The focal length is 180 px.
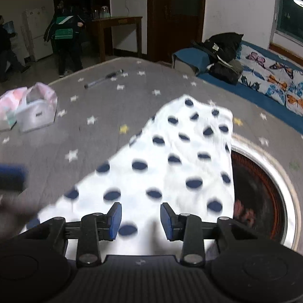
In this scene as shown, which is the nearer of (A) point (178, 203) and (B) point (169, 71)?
(A) point (178, 203)

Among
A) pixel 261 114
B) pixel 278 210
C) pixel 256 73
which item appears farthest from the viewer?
pixel 256 73

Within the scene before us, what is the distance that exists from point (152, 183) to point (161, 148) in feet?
0.218

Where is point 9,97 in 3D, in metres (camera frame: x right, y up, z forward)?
(-0.348, 0.143, 0.323)

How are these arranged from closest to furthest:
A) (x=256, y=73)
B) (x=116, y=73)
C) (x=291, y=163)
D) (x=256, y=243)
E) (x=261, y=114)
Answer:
(x=256, y=243), (x=291, y=163), (x=261, y=114), (x=116, y=73), (x=256, y=73)

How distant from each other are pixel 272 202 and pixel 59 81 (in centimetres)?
64.2

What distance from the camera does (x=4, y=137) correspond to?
1.003ft

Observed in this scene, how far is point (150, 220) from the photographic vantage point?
0.632 ft

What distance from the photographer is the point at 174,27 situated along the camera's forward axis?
196.7 centimetres

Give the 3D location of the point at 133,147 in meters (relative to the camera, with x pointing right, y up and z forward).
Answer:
(-0.027, 0.005, 0.264)

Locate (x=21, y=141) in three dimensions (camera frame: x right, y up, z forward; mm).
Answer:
(-266, 26, 297)

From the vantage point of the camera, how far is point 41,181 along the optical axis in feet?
0.769

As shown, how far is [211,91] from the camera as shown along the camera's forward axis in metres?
0.458

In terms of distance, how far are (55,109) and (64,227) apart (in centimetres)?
36.0

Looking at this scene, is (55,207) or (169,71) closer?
(55,207)

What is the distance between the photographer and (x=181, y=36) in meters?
1.990

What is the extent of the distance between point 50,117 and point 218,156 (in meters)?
0.329

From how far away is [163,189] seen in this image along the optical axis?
228 millimetres

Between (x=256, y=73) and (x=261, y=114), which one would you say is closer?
(x=261, y=114)

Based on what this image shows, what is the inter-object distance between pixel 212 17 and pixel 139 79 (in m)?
1.817

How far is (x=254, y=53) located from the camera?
1.312 metres

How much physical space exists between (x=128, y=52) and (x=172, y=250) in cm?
306.3

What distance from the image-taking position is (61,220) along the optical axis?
0.079 metres
